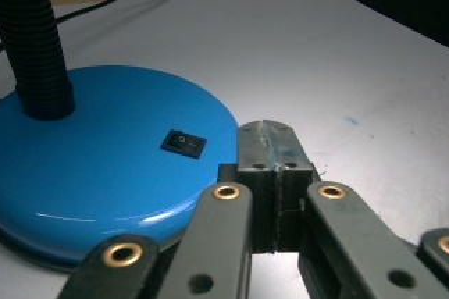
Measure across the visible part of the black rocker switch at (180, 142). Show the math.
Actual size ≈ 2.1 cm
Edges: (166, 138), (203, 149)
Size in pixels = √((203 − 166)² + (149 − 138)²) = 39 px
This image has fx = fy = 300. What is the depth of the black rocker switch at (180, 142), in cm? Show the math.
Depth = focal length × actual size ÷ size in pixels = 300 × 2.1 ÷ 39 = 16.2 cm
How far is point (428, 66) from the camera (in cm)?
38.8
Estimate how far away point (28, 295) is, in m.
0.122
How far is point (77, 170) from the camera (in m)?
0.139
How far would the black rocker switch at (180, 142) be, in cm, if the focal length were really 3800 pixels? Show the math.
Depth = focal length × actual size ÷ size in pixels = 3800 × 2.1 ÷ 39 = 204.6 cm
